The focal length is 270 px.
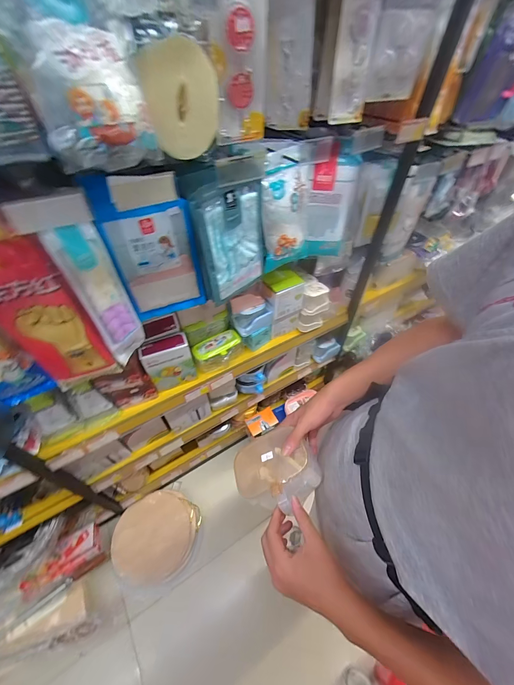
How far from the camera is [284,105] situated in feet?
1.946

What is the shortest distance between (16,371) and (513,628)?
82.8cm

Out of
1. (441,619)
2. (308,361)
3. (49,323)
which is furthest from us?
(308,361)

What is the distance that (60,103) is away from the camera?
11.59 inches

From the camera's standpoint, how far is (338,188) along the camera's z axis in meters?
0.749

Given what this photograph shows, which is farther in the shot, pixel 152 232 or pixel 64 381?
pixel 64 381

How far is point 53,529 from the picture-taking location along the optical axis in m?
0.997

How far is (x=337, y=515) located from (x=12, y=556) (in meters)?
1.206

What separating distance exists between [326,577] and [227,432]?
1.015 m

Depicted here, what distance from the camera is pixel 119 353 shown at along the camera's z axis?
0.657 metres

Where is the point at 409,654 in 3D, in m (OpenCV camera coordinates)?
(0.169, 0.347, 0.301)

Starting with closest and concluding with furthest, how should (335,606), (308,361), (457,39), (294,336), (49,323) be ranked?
(335,606)
(49,323)
(457,39)
(294,336)
(308,361)

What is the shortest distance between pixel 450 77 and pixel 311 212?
18.17 inches

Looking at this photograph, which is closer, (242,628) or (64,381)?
(64,381)

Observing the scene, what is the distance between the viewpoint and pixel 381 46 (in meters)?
0.554

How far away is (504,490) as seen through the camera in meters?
0.194

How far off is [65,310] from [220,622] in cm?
137.2

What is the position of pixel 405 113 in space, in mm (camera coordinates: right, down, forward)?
(374, -575, 681)

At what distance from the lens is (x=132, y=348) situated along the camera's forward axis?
0.691 m

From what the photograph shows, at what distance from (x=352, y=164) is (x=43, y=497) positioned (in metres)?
1.400

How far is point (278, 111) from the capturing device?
60.5 cm

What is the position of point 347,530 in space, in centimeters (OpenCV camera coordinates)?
(13.9, 28.8, 41.5)

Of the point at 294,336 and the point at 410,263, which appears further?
the point at 410,263
